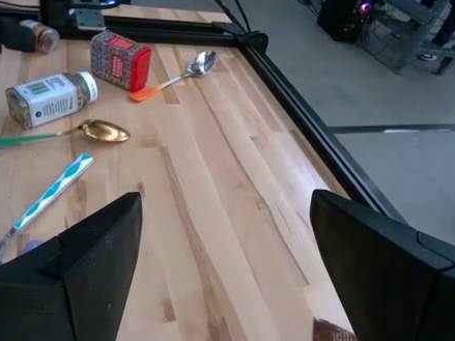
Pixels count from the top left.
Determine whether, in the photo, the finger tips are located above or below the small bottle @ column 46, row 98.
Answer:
Below
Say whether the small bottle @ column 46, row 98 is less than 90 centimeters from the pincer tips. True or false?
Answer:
True
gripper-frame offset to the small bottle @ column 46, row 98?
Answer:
Left by 20.7 centimeters; down by 2.9 centimeters; forward by 32.0 centimeters
